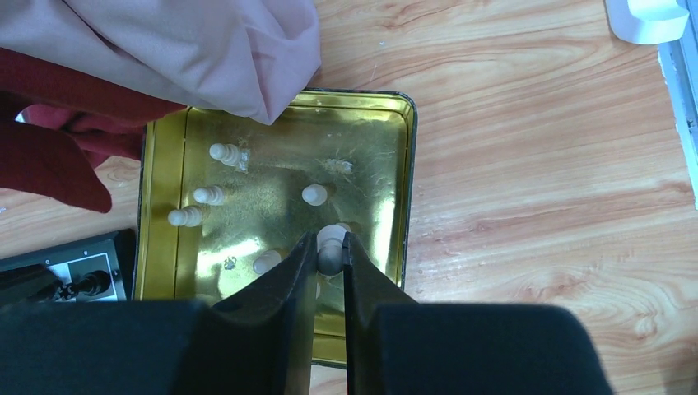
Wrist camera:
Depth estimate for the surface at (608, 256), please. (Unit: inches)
9.8 in
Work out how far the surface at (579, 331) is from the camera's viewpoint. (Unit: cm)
3.2 cm
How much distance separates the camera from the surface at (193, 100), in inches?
6.9 in
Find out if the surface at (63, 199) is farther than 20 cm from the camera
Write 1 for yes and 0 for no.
0
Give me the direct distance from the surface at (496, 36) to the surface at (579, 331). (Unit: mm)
272 mm
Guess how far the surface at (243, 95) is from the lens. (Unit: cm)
16.8 cm
